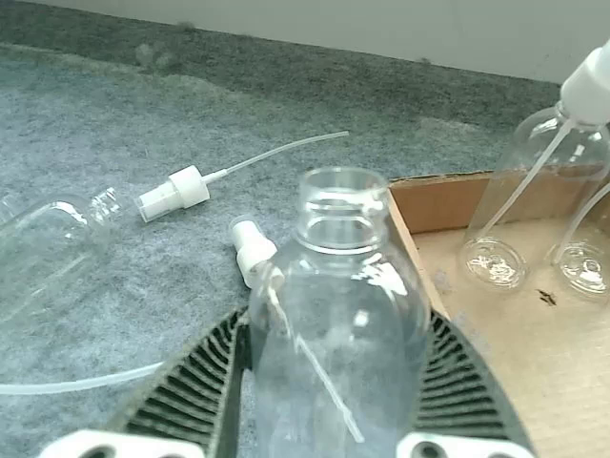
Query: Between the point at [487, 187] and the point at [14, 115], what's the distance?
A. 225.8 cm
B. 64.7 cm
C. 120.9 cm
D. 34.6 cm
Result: D.
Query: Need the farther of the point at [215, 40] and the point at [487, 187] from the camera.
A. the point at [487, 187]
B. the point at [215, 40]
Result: B.
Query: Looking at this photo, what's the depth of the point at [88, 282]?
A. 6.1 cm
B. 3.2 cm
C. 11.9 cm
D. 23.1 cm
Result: D.
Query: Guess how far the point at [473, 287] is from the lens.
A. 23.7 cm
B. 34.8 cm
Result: A.
